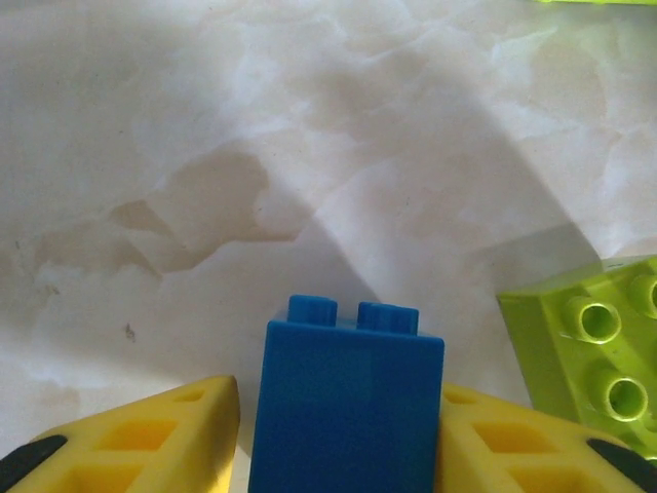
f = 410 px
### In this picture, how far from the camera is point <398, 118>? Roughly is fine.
About 4 inches from the camera.

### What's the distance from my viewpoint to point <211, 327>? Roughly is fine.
4 inches from the camera.

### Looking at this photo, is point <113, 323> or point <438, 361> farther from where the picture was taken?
Probably point <113, 323>.

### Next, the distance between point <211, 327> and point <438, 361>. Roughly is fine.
Roughly 2 inches.

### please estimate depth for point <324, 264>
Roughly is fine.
Somewhere near 4 inches.

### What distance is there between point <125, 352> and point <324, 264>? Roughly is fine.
It comes to 2 inches.

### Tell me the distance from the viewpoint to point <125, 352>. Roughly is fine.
Close to 4 inches.

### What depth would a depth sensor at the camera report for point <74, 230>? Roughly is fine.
Roughly 4 inches.

